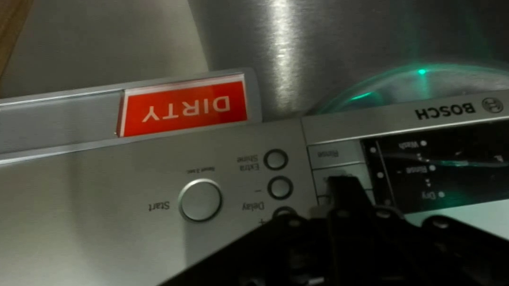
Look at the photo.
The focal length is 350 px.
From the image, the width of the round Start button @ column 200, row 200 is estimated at 23 mm.
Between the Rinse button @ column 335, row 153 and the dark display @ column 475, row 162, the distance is 74 mm.
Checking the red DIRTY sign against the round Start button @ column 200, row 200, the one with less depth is the round Start button.
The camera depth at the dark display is 185 mm.
